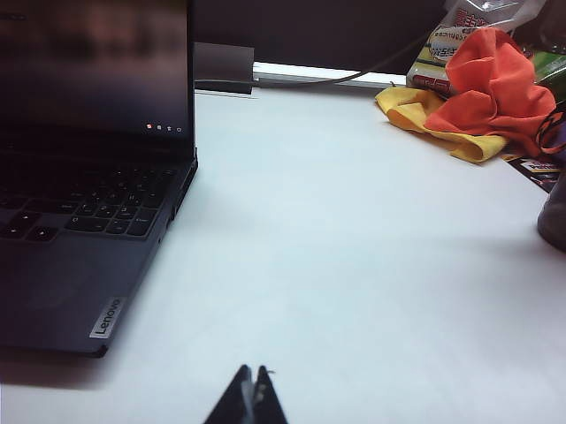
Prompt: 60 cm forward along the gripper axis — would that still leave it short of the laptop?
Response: no

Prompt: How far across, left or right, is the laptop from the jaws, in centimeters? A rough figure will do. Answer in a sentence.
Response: It's 18 cm left.

